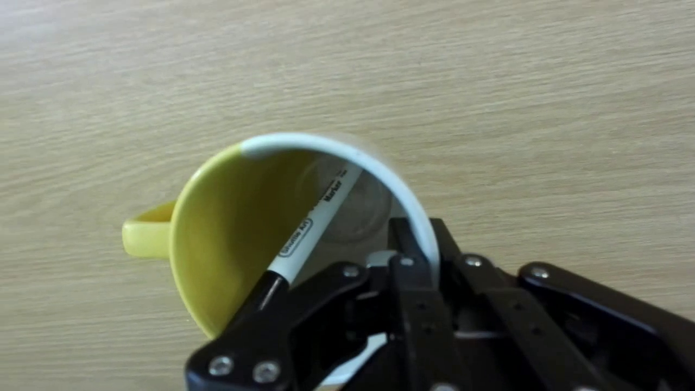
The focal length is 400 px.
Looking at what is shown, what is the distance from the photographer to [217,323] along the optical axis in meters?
0.156

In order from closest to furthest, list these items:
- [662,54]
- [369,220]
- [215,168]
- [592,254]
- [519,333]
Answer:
1. [519,333]
2. [215,168]
3. [369,220]
4. [662,54]
5. [592,254]

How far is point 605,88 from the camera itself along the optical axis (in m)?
0.292

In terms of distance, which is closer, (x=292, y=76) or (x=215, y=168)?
(x=215, y=168)

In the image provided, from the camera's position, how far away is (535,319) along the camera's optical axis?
9.3 cm

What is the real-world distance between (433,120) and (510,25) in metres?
0.084

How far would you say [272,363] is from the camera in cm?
8.6

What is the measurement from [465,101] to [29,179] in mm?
378

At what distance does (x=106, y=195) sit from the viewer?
35.2 centimetres

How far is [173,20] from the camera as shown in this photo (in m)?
0.301

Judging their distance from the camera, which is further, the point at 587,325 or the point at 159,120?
the point at 159,120

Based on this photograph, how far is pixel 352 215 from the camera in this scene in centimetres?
25.5

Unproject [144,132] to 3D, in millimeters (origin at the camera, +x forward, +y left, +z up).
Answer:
(331, 170, 54)

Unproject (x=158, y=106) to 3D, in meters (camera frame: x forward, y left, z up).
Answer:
(0.323, 0.155, 0.074)

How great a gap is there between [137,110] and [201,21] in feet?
0.300

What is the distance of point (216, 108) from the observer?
32.0cm

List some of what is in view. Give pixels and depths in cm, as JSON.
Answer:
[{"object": "slim white marker", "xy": [315, 222], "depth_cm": 17.5}]

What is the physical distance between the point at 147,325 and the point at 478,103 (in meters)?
0.367
